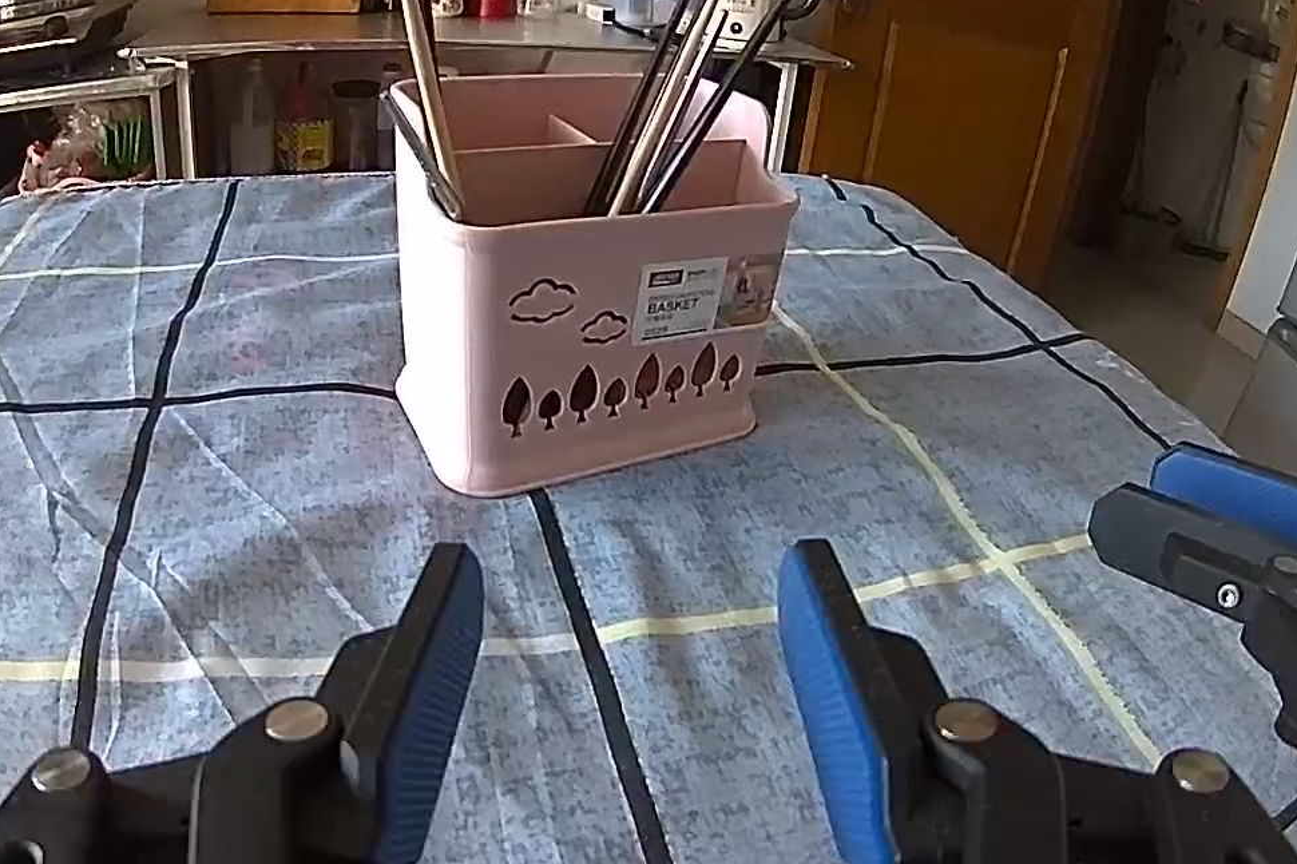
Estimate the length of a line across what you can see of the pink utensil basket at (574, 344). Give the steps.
True size ≈ 17.4 cm
Edge pixels: (595, 75), (598, 471)
Size in the image = √((598 − 595)² + (471 − 75)²) = 396 px
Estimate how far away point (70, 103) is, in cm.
105.9
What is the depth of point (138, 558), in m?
0.247
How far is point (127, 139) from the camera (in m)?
1.099
